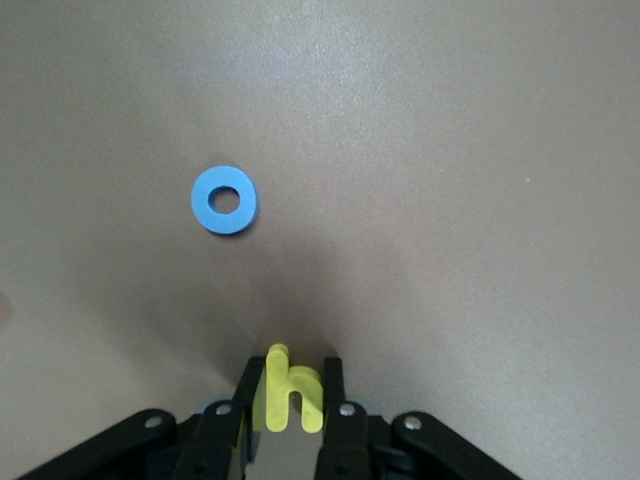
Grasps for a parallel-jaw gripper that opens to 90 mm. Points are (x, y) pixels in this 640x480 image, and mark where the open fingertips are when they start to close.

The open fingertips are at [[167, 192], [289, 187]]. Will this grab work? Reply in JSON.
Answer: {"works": true}

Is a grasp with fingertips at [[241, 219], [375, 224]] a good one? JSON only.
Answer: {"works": false, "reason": "finger_hits_object"}

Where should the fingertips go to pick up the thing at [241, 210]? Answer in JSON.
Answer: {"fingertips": [[228, 258], [229, 137]]}

